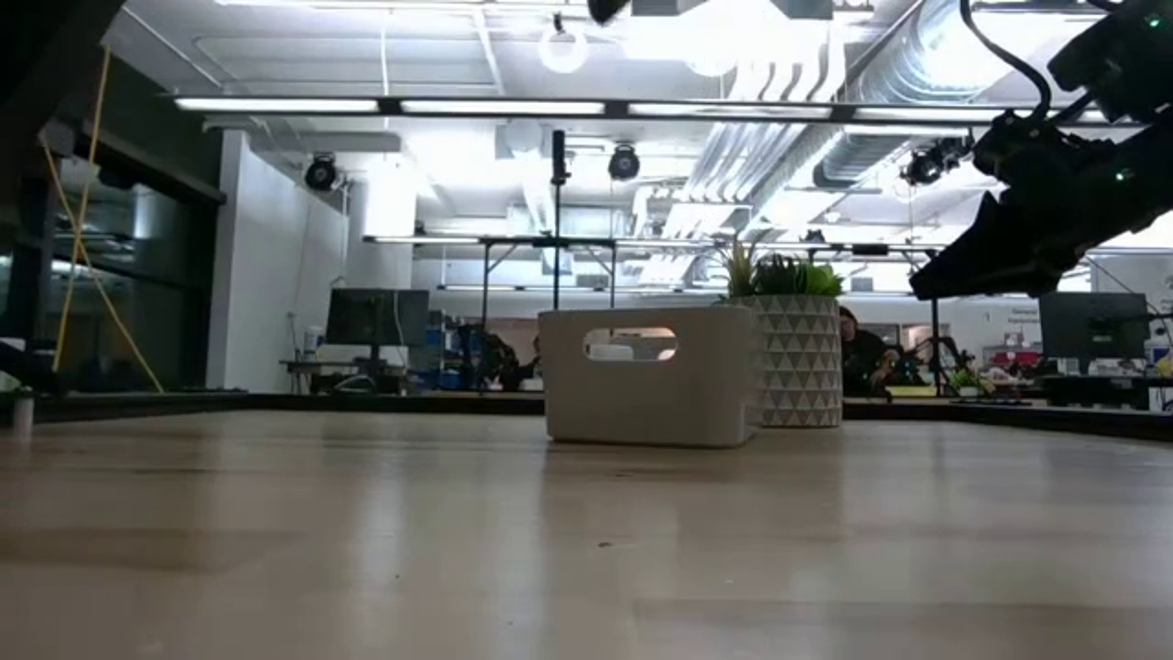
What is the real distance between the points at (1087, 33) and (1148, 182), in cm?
10.6
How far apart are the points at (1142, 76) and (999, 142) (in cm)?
8.0
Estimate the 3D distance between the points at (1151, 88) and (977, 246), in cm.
13.2
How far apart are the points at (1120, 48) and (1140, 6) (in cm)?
2.6
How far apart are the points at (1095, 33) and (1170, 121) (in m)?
0.074
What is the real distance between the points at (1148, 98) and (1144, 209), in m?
0.074
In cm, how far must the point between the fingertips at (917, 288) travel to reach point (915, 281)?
1.9
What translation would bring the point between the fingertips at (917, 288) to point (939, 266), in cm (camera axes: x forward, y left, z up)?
-2.8, -0.1, 1.4
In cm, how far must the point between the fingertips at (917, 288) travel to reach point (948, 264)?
3.6
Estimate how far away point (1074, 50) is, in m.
0.406
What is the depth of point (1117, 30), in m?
0.384
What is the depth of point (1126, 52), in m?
0.384
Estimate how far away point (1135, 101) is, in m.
0.396
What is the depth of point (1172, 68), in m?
0.372
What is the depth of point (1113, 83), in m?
0.393
